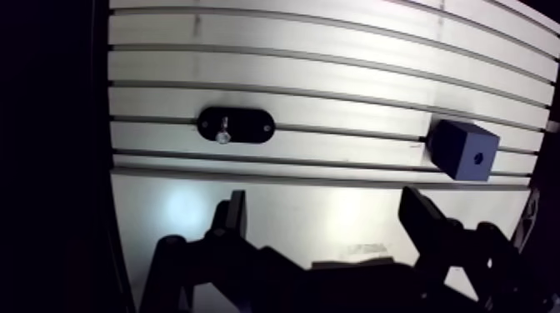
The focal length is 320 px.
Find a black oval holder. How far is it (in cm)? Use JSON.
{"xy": [237, 125], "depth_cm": 41.9}
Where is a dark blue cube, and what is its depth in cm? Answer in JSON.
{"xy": [464, 150], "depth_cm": 39.3}
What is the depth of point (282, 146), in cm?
44.8
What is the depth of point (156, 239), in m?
0.479
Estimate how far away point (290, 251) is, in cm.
50.5
